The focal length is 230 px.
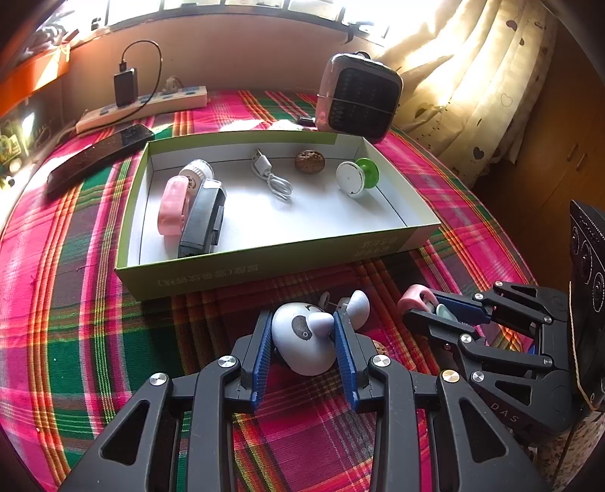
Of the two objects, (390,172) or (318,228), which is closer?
(318,228)

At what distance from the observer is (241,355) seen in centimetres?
8.2

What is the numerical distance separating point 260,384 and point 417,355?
11.9 centimetres

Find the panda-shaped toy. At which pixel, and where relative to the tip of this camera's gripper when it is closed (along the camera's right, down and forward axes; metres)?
(302, 340), offset (0.000, 0.005, -0.025)

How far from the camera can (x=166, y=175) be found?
0.188 m

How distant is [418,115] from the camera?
1.718ft

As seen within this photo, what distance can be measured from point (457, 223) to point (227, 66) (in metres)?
0.542

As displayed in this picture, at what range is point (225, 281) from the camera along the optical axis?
0.438ft

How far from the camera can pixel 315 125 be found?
1.063 ft

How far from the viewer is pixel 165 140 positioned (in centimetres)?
17.0

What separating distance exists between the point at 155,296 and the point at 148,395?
0.079m

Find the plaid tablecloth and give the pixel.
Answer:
(76, 340)

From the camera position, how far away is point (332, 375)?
12.3 cm

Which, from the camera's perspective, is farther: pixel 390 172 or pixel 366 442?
pixel 390 172

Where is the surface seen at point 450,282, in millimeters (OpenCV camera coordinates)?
(143, 25, 191)

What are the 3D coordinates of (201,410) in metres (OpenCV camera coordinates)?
(-0.030, 0.045, 0.053)

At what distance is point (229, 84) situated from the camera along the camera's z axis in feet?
1.331

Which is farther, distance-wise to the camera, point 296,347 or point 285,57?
point 285,57

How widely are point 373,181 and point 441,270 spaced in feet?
0.369
